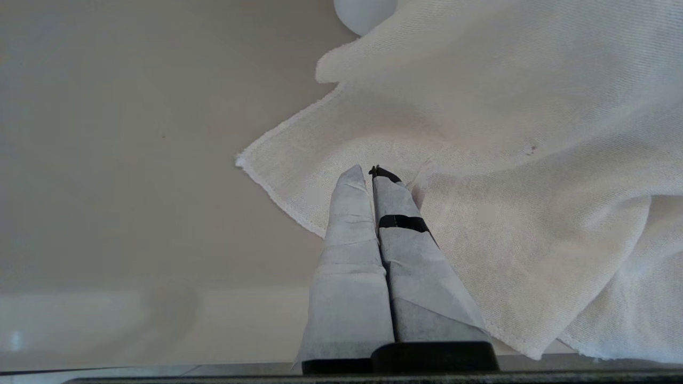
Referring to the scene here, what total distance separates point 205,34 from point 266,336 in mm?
202

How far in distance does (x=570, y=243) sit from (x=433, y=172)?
0.084 m

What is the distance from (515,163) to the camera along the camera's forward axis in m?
0.184

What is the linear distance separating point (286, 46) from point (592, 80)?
17.1 cm

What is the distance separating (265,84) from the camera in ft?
0.737

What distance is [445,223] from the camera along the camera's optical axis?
0.202 metres

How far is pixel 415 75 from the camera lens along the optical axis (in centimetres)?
17.1

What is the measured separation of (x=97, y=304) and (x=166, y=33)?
18.5 cm

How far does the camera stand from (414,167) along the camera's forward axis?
8.12 inches

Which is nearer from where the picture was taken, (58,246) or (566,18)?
(566,18)

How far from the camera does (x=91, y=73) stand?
0.762 feet

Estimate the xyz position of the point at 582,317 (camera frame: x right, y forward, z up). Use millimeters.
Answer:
(131, 186, -68)

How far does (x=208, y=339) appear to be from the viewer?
8.50 inches

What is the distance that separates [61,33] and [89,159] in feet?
0.300

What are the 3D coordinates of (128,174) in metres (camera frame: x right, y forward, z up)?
(-0.142, 0.226, 0.012)

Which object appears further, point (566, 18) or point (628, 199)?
point (628, 199)

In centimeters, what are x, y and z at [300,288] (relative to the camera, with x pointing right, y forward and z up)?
(-2.7, 21.5, -5.9)

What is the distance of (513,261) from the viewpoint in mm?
194

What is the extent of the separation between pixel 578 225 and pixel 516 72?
0.315 ft

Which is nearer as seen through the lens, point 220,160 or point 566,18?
point 566,18

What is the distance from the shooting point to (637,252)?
186 millimetres
